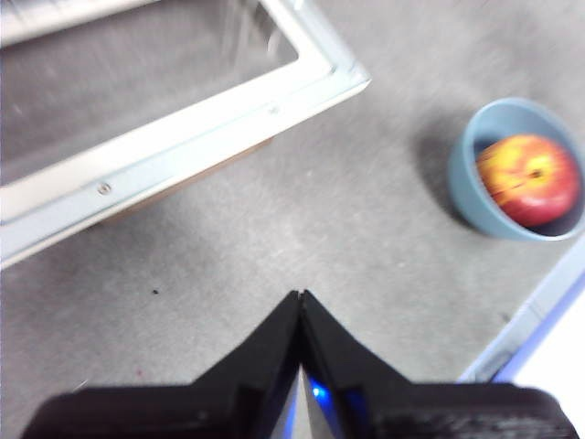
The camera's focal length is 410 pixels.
- the spot at pixel (x=352, y=312) depth estimate: 30.9 cm
- the spot at pixel (x=448, y=108) z distance from camera: 40.4 cm
- farther object (the spot at pixel (x=353, y=49) | the spot at pixel (x=10, y=219)): the spot at pixel (x=353, y=49)
